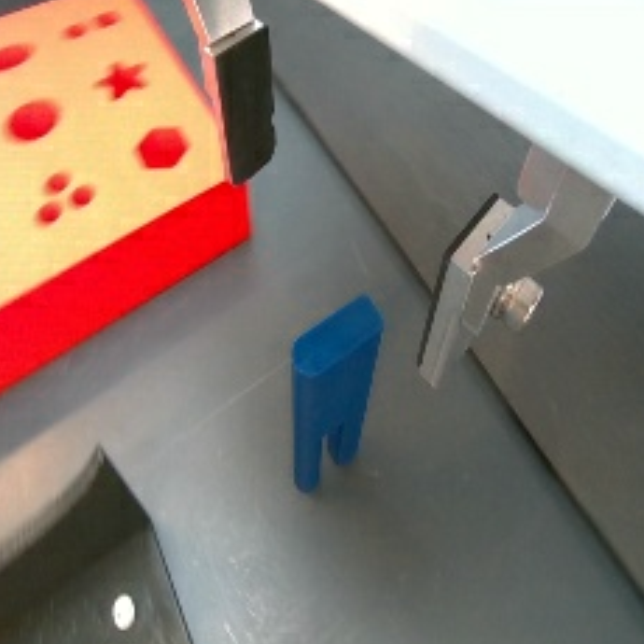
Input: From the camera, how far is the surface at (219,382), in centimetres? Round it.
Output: 27 cm.
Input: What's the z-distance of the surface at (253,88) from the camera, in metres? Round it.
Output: 0.14 m.
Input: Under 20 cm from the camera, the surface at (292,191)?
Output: No.
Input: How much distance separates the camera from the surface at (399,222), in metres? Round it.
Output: 0.32 m.
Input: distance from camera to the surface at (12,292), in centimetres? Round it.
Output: 24 cm.
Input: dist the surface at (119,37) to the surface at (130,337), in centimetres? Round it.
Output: 19 cm.
